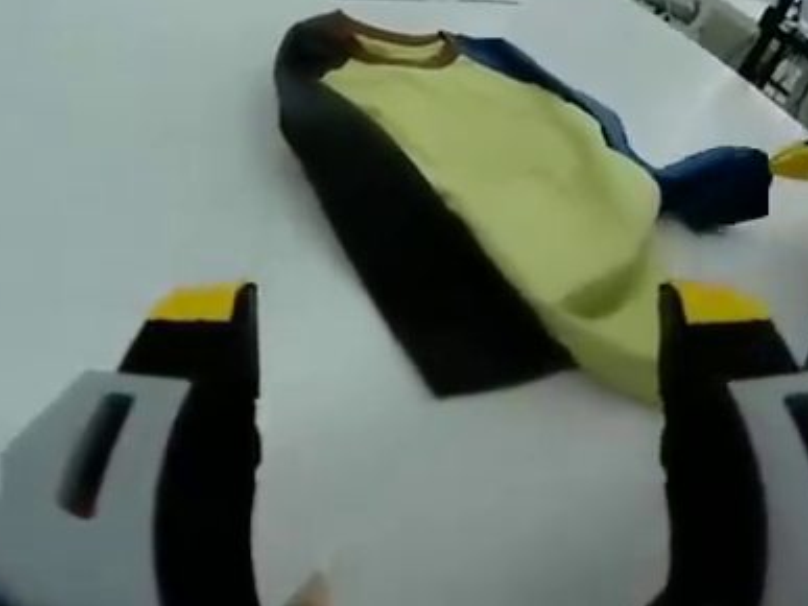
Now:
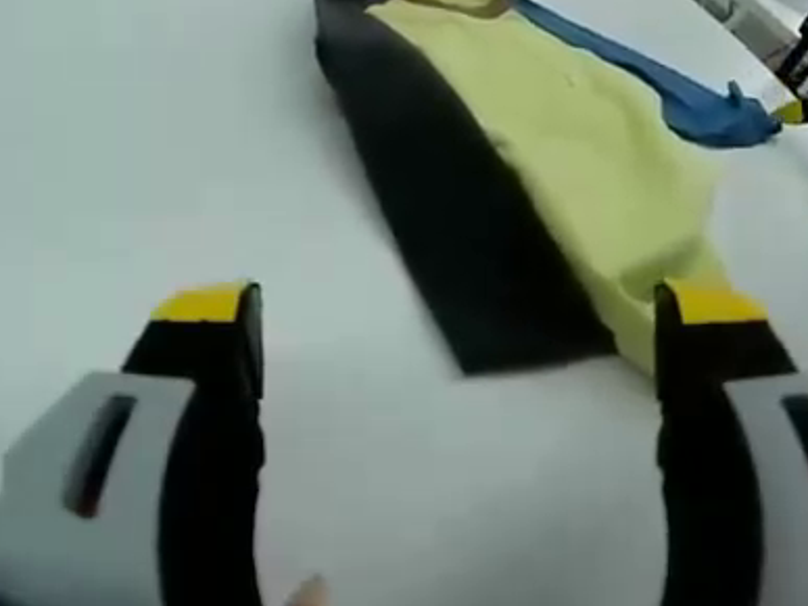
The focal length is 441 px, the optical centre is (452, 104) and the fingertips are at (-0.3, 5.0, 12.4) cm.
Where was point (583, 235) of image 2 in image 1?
[529, 270]
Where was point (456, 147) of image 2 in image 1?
[408, 201]
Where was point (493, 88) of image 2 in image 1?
[444, 139]
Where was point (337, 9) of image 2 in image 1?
[295, 81]
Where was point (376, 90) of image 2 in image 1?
[333, 157]
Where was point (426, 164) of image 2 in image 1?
[383, 218]
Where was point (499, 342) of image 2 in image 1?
[466, 367]
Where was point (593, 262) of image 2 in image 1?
[541, 293]
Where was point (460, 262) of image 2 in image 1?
[423, 301]
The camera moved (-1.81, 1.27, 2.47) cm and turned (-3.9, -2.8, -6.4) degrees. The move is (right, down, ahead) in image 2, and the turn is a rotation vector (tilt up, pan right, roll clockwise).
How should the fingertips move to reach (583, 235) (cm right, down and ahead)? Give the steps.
Match in image 1: (529, 270)
Lens distortion: too large to triangulate
Depth by eye ≈ 18.3 cm
Right of the camera ≈ 5.8 cm
Down from the camera ≈ 5.8 cm
Offset = (right, down, depth) − fingertips = (5.8, 5.8, 18.3) − (-0.3, 5.0, 12.4) = (6.1, 0.8, 5.9) cm
Is that point where the fingertips would close? no
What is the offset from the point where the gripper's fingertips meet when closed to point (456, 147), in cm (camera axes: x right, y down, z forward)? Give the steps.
Match in image 1: (408, 201)
Lens distortion: small
Without the rotation = (408, 201) rotated by (3.9, 2.8, 6.4) degrees = (421, 165)
Parallax in x = 421 − 456 = -35 px
Pixels from centre = 421 − 452 = -31 px
Depth = (focal length × move right − pixels from centre × move ahead) ÷ parallax = (441 × (-1.81) − (-31) × 2.47) ÷ (-35) = (-798.21 − (-76.57)) ÷ (-35) = -721.64 ÷ (-35) = 20.6 cm
Right of the camera = (x − centre x) × depth ÷ focal length = (456 − 452) × 20.6 ÷ 441 = 0.2 cm
Down from the camera = (y − centre y) × depth ÷ focal length = (147 − 104) × 20.6 ÷ 441 = 2.0 cm
Offset = (right, down, depth) − fingertips = (0.2, 2.0, 20.6) − (-0.3, 5.0, 12.4) = (0.5, -3.0, 8.2) cm
Is that point where the fingertips would close? no
